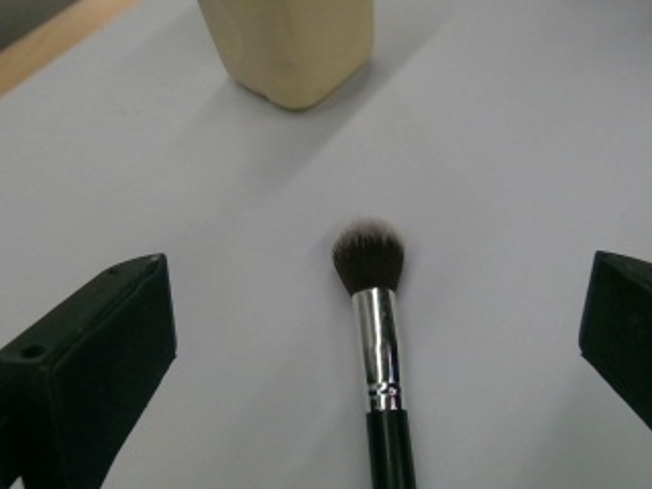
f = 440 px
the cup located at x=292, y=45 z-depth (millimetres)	235
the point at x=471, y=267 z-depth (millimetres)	213
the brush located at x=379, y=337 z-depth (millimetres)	184
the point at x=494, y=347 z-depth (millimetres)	192
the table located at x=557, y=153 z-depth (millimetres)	240
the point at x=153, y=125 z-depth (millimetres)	293
